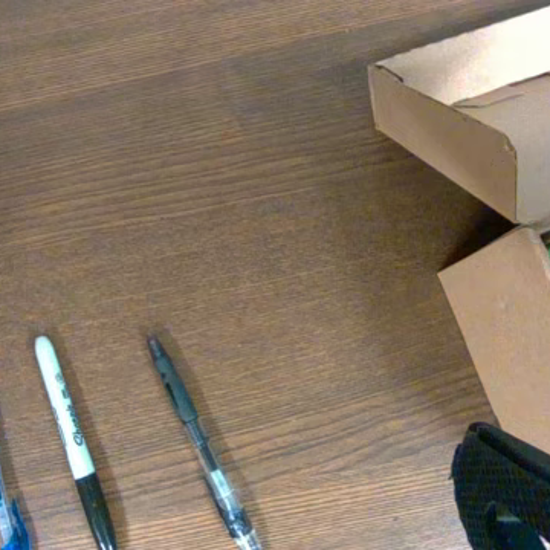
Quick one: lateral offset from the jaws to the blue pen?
125mm left
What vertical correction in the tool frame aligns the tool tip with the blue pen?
183mm down
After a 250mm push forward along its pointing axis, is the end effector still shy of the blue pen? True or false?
False
